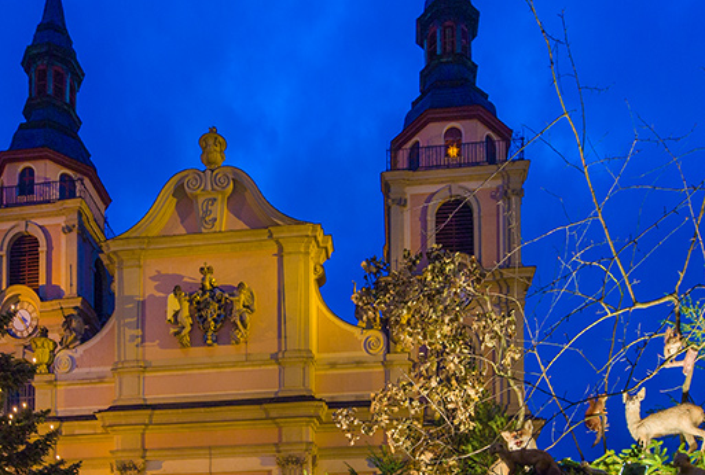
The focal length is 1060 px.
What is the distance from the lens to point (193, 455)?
25.3m

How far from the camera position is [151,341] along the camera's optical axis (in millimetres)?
26391

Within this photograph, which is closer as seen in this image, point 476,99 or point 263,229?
point 263,229

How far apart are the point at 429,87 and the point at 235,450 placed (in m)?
14.7

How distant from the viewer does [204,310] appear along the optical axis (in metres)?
26.1

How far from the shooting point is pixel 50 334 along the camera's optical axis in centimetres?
3112

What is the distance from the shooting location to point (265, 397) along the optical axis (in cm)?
2532

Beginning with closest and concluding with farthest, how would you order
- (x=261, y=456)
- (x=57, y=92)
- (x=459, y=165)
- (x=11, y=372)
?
(x=11, y=372), (x=261, y=456), (x=459, y=165), (x=57, y=92)

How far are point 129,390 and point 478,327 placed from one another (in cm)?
1623

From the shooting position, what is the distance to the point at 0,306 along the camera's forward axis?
31340 millimetres

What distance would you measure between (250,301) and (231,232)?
1.82 meters

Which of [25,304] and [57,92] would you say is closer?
[25,304]

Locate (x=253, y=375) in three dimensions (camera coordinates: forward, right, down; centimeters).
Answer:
(2572, -243, 338)

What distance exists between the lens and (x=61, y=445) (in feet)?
86.9

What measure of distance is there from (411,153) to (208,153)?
7142 millimetres

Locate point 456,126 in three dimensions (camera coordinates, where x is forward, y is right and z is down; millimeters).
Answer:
(31979, 3092, -3282)

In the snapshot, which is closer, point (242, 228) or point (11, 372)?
point (11, 372)

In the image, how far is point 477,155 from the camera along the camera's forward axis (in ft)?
103

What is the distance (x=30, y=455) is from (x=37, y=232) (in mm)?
17026

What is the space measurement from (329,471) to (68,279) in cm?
1150

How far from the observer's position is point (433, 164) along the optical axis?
31.6 metres

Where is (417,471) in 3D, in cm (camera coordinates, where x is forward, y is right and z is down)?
(1283, 78, 286)

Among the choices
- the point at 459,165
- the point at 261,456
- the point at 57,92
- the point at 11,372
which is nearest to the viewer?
the point at 11,372
